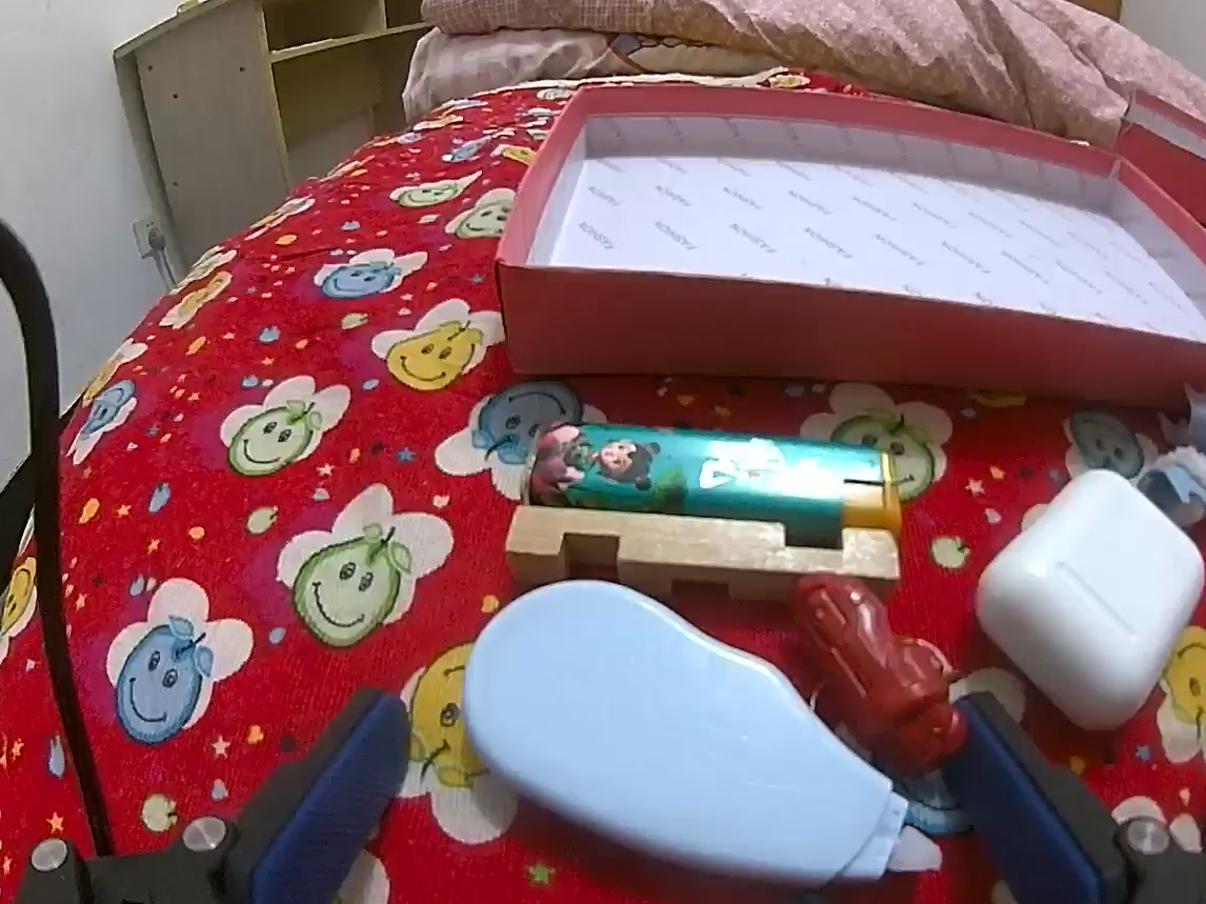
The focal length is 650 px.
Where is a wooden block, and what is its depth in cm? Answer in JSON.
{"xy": [699, 547], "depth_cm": 12.1}
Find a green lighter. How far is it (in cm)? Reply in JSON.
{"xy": [716, 479], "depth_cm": 13.1}
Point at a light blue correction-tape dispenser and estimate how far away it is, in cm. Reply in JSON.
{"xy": [667, 729], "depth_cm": 9.6}
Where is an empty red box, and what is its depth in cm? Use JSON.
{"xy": [699, 310], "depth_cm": 14.3}
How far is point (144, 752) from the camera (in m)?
0.093
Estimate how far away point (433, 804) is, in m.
0.099
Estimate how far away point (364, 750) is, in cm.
9.0
